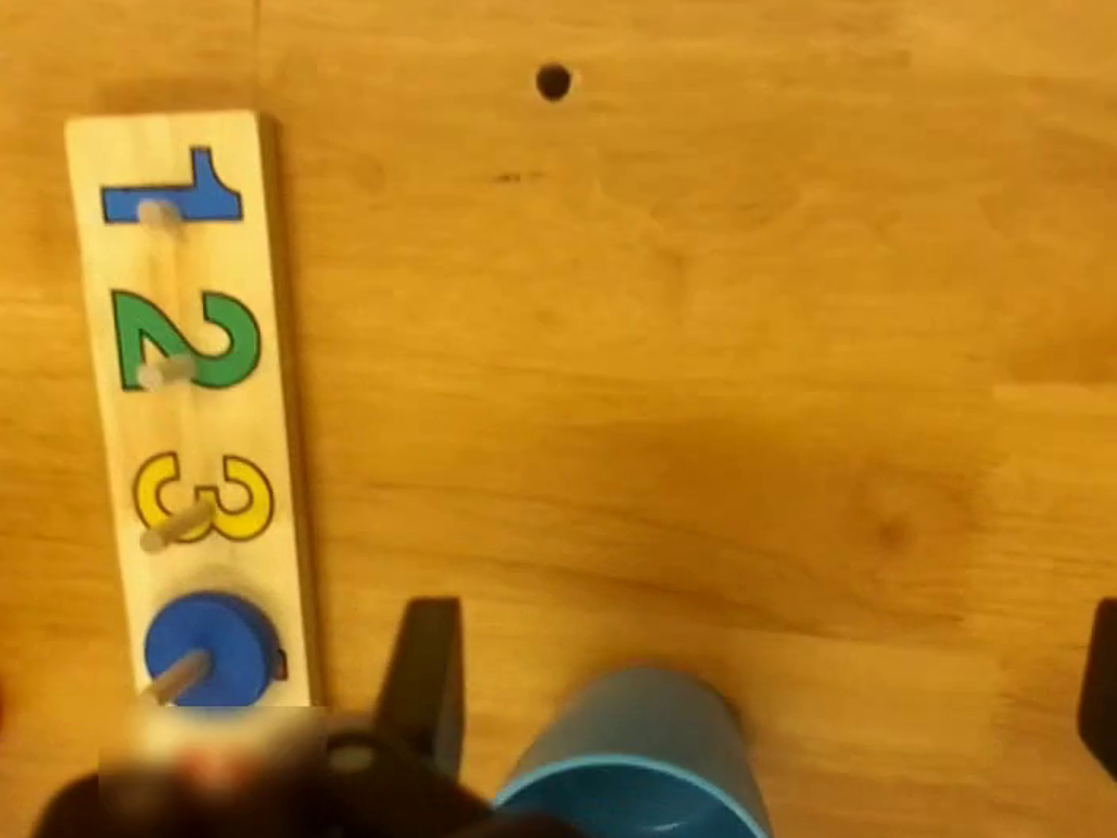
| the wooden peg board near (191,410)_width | 5.7 centimeters |
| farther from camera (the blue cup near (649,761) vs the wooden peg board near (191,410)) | the wooden peg board |
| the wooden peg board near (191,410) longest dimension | 16.7 centimeters |
